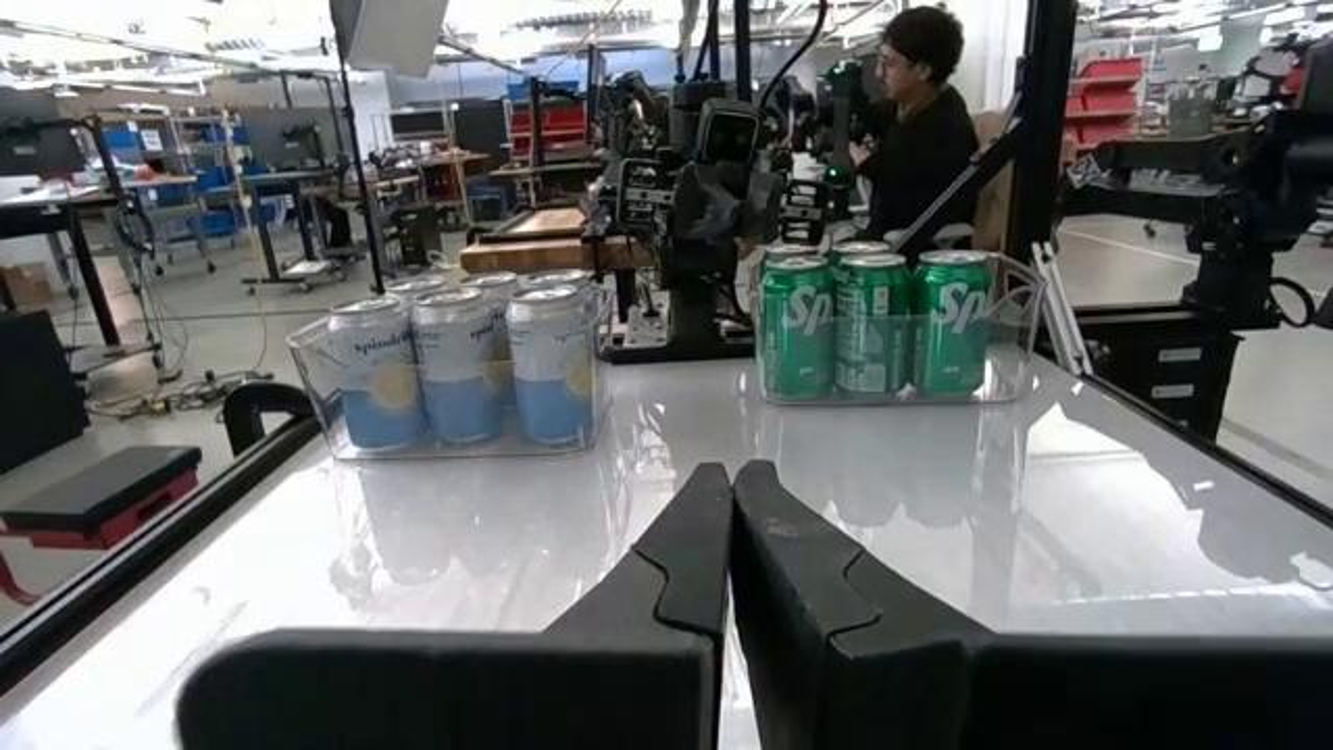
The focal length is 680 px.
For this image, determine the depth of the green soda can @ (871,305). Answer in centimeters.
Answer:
Approx. 58.0 cm
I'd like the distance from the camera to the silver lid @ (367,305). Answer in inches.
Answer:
Approx. 21.9 in
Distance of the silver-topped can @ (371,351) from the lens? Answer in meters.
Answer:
Approx. 0.543 m
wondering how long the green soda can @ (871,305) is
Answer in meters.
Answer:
Approx. 0.121 m
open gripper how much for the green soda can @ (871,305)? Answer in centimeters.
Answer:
Approx. 6.1 cm
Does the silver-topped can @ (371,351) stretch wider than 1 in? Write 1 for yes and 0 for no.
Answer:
1
